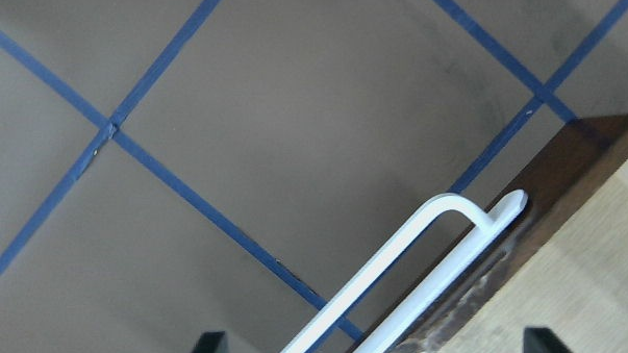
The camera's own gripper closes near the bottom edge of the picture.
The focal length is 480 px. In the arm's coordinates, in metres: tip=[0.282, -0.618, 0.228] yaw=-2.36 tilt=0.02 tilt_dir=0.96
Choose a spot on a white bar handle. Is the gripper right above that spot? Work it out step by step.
White bar handle: at (492, 223)
Spot straight below the gripper: (355, 208)
Error right in the image ≈ 0.065 m
Error up in the image ≈ 0.020 m, ignoring height (the point only appears below the landing spot because of the viewpoint)
Image right, in the arm's axes = (cos(yaw), sin(yaw)) = (cos(-2.36), sin(-2.36)) = (-0.710, -0.704)
Image up, in the arm's axes = (-sin(yaw), cos(yaw)) = (0.704, -0.710)
Move = error right × image right + error up × image up = 0.065 × (-0.710, -0.704) + 0.020 × (0.704, -0.710) = (-0.032, -0.060) m
New position = tip + move = (0.282, -0.618) + (-0.032, -0.060) = (0.250, -0.678) m
Distance to move = √((-0.032)² + (-0.060)²) = 0.068 m
Lined up (within 0.02 m)? 0.068 ≥ 0.02, so no
